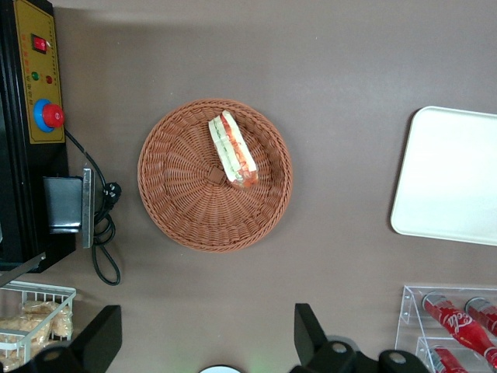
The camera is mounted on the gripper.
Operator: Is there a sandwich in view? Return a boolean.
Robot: true
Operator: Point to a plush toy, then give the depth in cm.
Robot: not found
